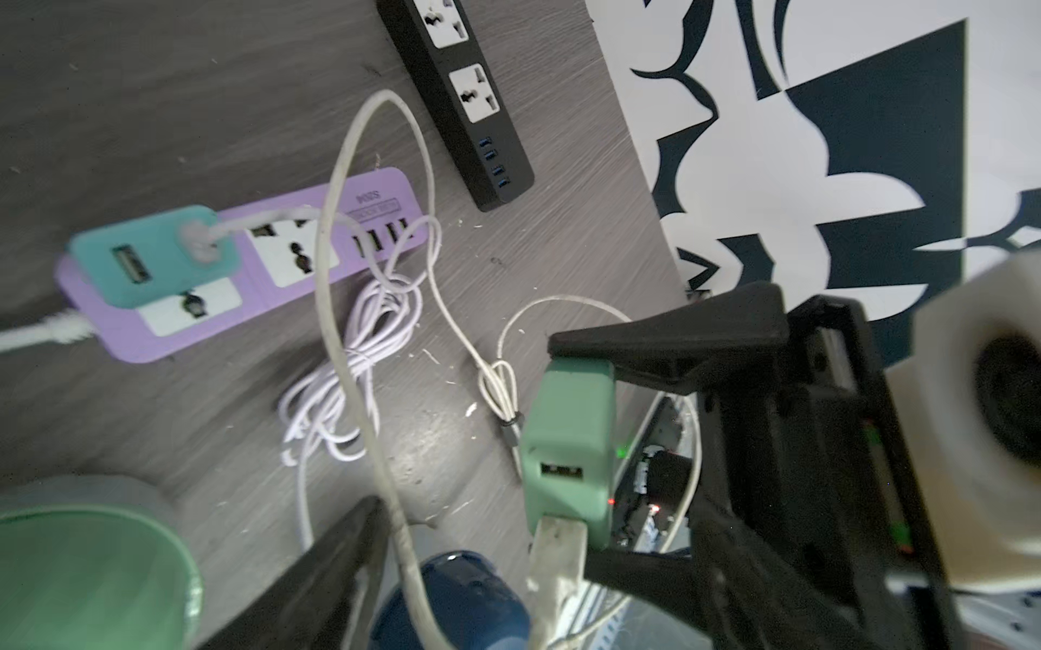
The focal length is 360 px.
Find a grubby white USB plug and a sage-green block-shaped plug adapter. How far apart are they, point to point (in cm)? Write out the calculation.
Grubby white USB plug: pixel (556, 548), depth ~ 9.0 cm
Sage-green block-shaped plug adapter: pixel (563, 405), depth ~ 9.9 cm
Offset in the image plane ~ 3.1 cm
Depth offset = 9.9 - 9.0 = 0.9 cm
Distance = sqrt(offset in the image plane**2 + depth offset**2) = sqrt(3.1**2 + 0.9**2) = 3.2 cm
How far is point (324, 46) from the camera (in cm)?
23.4
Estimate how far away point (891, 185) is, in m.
0.406
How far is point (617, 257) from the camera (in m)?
0.450
